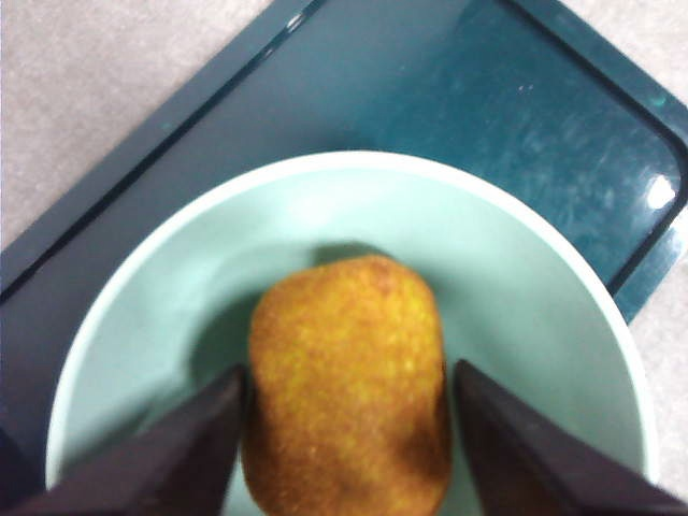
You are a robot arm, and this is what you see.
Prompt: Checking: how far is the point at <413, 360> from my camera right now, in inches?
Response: 4.3 inches

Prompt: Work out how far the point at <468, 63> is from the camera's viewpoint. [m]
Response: 0.177 meters

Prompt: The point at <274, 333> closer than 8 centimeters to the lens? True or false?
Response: False

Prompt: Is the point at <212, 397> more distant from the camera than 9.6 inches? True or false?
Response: False

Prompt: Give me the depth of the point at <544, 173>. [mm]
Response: 170 millimeters

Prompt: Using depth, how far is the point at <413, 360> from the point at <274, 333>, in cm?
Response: 3.2 centimeters

